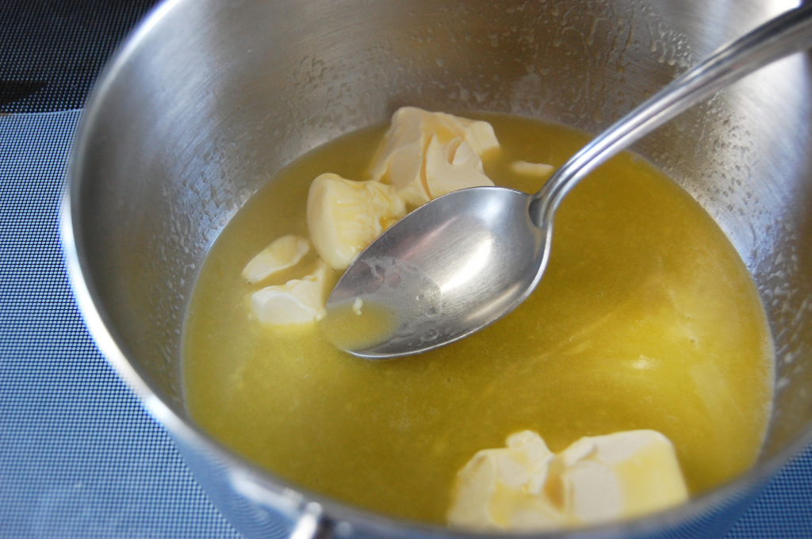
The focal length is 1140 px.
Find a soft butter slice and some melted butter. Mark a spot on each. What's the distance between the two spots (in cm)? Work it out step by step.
Soft butter slice: pixel (568, 482), depth ≈ 26.3 cm
Melted butter: pixel (520, 372), depth ≈ 29.7 cm
Offset across the image ≈ 2.3 cm
Depth offset = 29.7 - 26.3 = 3.4 cm
Straight-line distance = √(offset across the image² + depth offset²) = √(2.3² + 3.4²) = 4.1 cm
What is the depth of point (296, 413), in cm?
29.2
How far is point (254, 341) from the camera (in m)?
0.308
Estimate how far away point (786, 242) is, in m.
0.323
